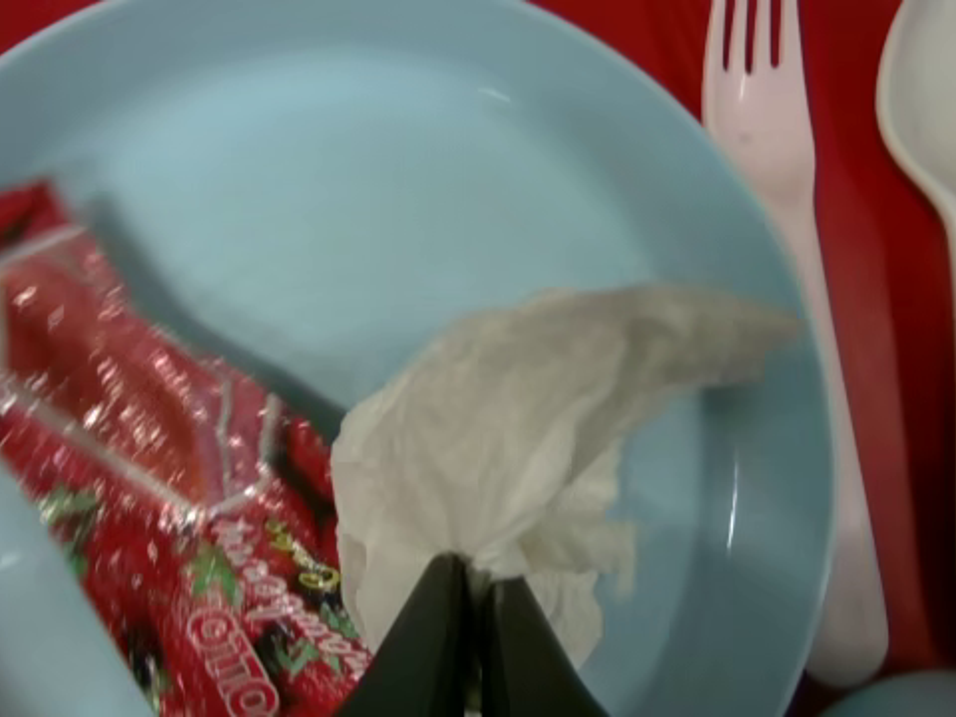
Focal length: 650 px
<question>From the wrist camera view, how far is the light blue bowl seen at (x=365, y=166) from the fingertips? In centimeters, please.</question>
<answer>8.8</answer>
<question>need to line up on the red wrapper seen at (x=166, y=459), how much each way
In centimeters, please.</question>
<answer>left: 5.4, up: 0.8</answer>
<question>Find the depth of the red wrapper seen at (x=166, y=459). In centimeters, please.</question>
<answer>11.1</answer>
